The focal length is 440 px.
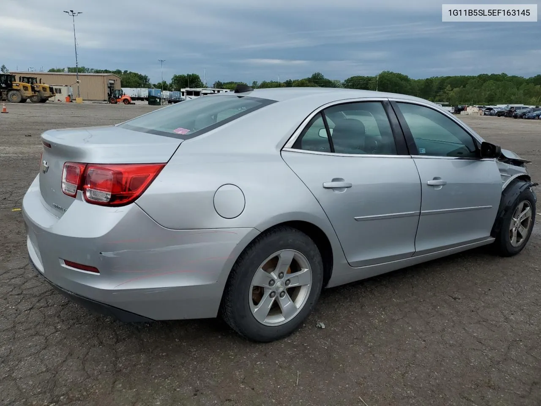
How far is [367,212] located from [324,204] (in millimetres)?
399

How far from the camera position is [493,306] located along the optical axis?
3.34 m

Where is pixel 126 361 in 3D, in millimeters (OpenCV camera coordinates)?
(-810, 891, 2496)

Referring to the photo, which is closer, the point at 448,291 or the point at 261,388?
the point at 261,388

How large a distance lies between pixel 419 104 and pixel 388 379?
2208 millimetres

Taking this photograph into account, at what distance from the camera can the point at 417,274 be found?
3.94 m

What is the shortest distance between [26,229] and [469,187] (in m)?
3.30

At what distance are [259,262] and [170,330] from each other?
2.74 ft

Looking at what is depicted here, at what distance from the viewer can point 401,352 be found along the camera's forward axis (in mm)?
2686

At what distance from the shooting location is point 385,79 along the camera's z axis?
11250mm

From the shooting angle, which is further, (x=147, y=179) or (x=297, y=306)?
(x=297, y=306)

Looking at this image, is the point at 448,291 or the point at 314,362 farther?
the point at 448,291

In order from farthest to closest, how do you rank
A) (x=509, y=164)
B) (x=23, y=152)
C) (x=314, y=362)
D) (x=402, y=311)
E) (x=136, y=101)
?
(x=136, y=101), (x=23, y=152), (x=509, y=164), (x=402, y=311), (x=314, y=362)

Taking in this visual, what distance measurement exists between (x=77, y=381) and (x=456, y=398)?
1.96 metres

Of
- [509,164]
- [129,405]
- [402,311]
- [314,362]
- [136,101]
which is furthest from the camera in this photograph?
[136,101]

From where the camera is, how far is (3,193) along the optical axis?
6234 mm

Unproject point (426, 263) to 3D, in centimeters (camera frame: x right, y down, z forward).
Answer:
(148, 57, 422)

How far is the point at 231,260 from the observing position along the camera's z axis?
2.37 m

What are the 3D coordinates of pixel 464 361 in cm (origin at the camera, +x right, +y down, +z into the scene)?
(114, 93, 262)

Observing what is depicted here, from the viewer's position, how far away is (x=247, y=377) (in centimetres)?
239

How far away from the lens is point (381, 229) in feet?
10.1

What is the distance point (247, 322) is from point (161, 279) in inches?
23.4

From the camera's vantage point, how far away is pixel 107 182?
2172mm
